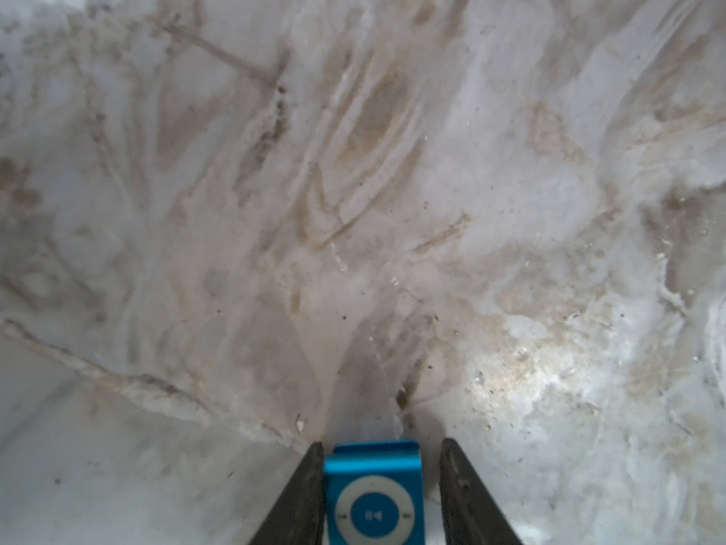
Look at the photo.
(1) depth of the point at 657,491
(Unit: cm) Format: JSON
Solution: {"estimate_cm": 8.7}
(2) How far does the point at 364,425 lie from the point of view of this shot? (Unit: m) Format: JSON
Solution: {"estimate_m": 0.091}
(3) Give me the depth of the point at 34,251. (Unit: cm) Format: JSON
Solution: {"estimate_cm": 9.3}
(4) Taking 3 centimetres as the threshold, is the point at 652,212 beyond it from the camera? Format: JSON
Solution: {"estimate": true}
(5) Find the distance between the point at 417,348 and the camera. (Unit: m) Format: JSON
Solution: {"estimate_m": 0.088}
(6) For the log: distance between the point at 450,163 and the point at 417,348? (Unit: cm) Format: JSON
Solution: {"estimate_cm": 5.0}
